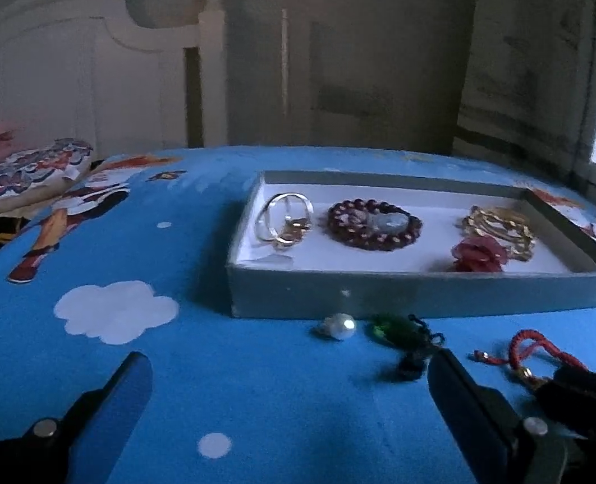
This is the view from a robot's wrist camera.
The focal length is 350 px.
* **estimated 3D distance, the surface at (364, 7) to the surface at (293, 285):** 99 cm.
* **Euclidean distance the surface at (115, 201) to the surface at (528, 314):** 40 cm.
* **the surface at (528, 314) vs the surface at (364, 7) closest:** The surface at (528, 314).
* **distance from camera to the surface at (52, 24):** 75 cm.
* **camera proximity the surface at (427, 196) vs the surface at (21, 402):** The surface at (21, 402).
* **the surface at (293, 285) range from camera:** 18 cm.
